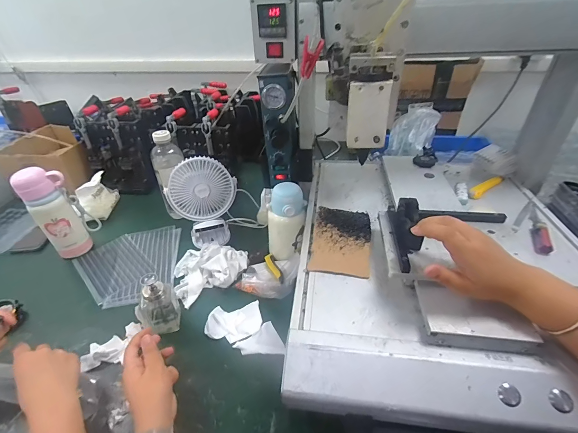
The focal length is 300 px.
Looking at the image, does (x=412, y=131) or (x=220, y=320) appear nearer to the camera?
(x=220, y=320)

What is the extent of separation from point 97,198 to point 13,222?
9.82 inches

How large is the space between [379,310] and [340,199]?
0.896 ft

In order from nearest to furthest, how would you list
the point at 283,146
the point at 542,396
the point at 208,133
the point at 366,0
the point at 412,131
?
the point at 542,396 < the point at 366,0 < the point at 283,146 < the point at 208,133 < the point at 412,131

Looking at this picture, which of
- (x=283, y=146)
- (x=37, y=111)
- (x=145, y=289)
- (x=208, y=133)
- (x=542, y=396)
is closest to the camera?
(x=542, y=396)

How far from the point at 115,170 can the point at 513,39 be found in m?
1.123

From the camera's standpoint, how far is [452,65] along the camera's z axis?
85.1 centimetres

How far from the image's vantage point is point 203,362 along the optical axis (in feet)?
1.622

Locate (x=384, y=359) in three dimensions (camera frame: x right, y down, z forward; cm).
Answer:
(11.1, 16.7, 34.8)

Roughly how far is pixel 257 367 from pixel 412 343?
25.4cm

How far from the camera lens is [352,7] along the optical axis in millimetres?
427

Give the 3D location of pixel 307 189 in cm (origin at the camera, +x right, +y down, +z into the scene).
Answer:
(4.1, -6.1, 67.6)

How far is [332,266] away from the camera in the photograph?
0.459 metres

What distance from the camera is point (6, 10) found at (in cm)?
114.3

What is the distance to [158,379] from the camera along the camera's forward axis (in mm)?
398

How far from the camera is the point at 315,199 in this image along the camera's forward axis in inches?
24.90

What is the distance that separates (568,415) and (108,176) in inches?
47.16

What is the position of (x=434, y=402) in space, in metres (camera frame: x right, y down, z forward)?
(0.158, 0.202, 0.324)

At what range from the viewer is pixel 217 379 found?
0.473m

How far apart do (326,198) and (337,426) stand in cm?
39.6

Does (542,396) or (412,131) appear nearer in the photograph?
(542,396)

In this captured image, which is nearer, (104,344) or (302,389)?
(302,389)

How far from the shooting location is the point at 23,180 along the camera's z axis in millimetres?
596
